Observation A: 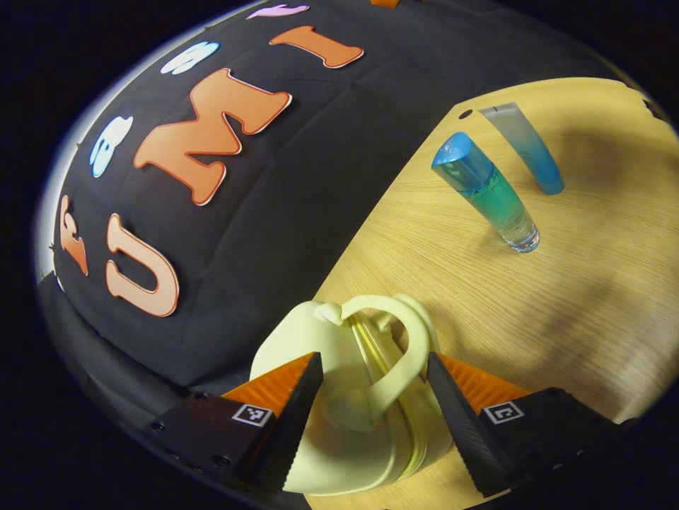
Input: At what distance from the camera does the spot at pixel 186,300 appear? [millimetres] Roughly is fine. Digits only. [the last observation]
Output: 578
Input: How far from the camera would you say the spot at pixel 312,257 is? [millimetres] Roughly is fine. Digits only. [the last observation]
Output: 650
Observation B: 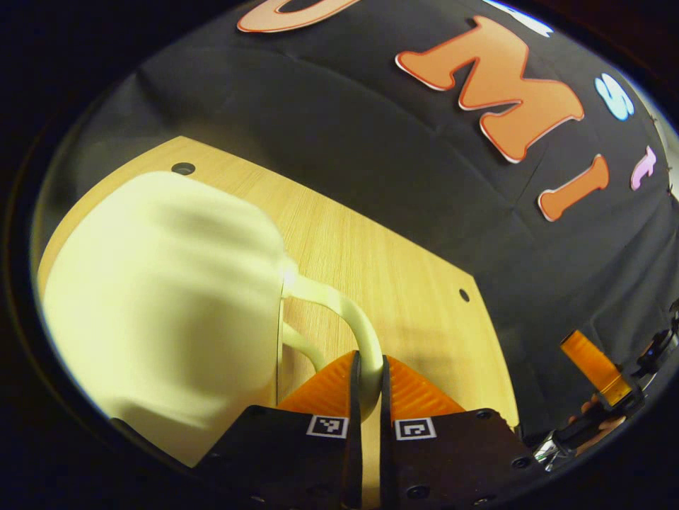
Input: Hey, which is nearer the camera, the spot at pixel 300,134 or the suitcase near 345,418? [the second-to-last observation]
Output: suitcase near 345,418
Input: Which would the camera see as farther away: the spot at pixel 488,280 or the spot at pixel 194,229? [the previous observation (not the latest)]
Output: spot at pixel 194,229
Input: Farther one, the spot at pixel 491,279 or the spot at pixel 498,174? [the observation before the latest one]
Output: spot at pixel 491,279
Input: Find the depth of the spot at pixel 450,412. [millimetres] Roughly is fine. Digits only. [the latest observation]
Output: 63
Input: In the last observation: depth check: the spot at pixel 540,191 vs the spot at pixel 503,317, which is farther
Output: spot at pixel 503,317
